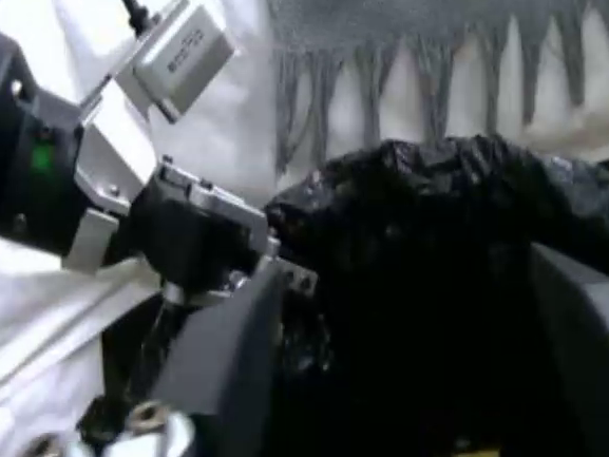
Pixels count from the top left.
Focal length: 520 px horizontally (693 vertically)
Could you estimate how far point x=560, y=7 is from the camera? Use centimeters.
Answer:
The camera is 54.2 cm from point x=560, y=7.
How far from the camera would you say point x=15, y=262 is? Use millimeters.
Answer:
I'd say 456 mm.
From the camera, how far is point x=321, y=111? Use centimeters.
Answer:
Somewhere near 52.1 cm.
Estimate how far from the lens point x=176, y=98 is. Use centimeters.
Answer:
24.4 cm.
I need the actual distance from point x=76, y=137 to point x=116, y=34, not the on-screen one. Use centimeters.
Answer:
It comes to 30.7 cm.
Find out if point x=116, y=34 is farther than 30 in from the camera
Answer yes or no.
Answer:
no
